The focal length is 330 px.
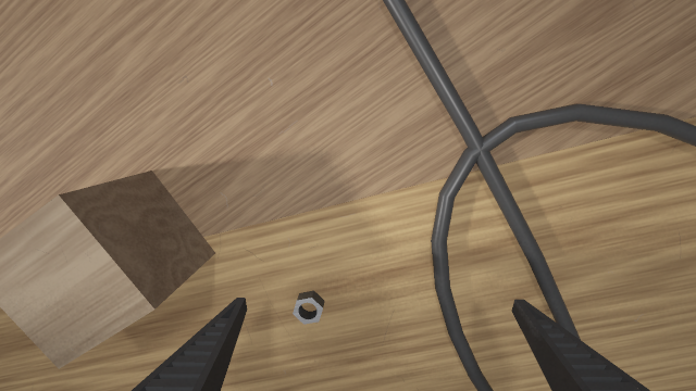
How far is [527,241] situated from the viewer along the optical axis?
0.142 metres

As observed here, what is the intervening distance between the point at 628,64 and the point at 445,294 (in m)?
0.118

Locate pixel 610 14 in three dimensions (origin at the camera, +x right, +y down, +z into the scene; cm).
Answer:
(10.0, -6.9, 12.7)

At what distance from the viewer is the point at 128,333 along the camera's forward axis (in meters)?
0.172

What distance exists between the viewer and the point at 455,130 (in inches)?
5.50

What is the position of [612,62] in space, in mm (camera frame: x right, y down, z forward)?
(103, -52, 130)

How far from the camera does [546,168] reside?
0.141m

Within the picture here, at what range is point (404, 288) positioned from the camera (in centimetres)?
15.8

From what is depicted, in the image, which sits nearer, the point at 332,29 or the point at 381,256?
the point at 332,29

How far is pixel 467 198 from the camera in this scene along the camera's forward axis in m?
0.146

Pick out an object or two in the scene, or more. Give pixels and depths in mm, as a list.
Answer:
- block (96, 263): 110 mm
- nut (307, 314): 160 mm

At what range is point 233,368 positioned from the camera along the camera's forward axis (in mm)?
174

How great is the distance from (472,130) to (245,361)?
156mm

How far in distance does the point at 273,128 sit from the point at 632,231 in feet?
0.532

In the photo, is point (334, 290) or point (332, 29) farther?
point (334, 290)

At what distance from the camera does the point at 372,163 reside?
0.475 feet

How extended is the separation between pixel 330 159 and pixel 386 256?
0.052 m
